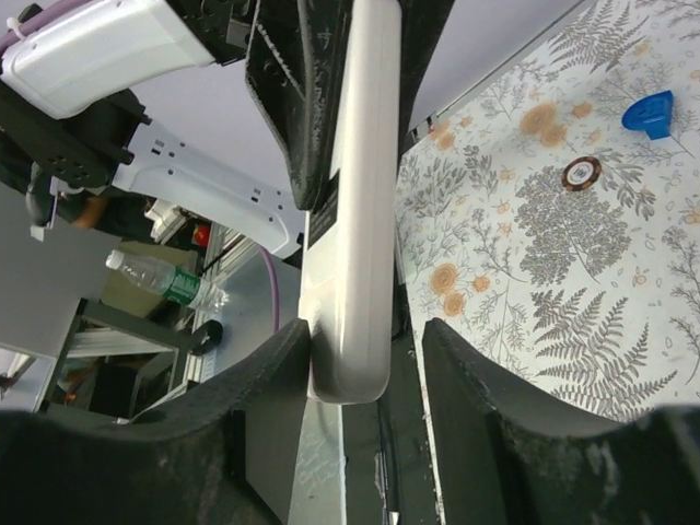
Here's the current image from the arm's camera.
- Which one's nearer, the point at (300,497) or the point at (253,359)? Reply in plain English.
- Between the point at (253,359) and the point at (300,497), the nearer to the camera turns out to be the point at (253,359).
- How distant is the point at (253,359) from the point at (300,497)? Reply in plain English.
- The segment joining the point at (300,497) and the point at (253,359) has a length of 53.6 cm.
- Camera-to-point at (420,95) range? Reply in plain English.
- Measured from the camera, the point at (420,95) is 75.2 cm away.
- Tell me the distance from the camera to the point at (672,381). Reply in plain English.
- The camera is separated from the point at (672,381) by 33.7 cm.
